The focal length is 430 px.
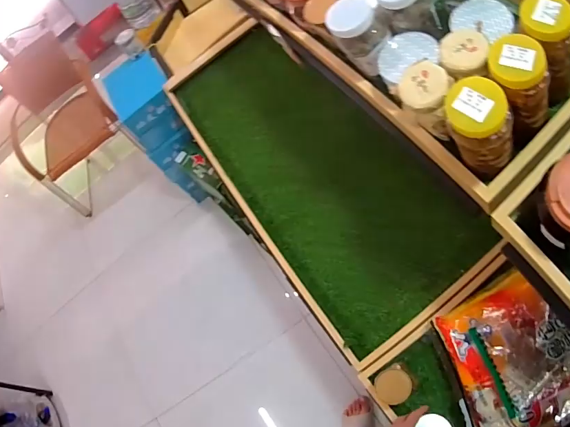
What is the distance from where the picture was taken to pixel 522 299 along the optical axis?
0.713m

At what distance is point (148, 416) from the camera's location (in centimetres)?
169.5

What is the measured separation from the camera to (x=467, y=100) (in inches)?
16.80

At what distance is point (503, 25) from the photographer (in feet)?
1.640

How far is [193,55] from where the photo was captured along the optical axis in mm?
1625

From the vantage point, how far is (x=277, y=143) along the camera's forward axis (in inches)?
47.34

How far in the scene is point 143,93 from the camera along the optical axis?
1.519 meters

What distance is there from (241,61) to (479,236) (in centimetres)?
99.4

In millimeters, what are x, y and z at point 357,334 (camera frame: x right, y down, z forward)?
(166, 281, 944)

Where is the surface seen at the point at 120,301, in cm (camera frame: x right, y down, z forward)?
(-79.8, 42.7, 191.6)

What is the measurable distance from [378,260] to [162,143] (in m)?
1.064

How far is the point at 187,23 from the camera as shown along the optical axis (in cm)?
177.9

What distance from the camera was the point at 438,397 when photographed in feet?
2.628

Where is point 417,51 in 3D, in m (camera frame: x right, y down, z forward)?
(0.191, -0.235, 0.563)
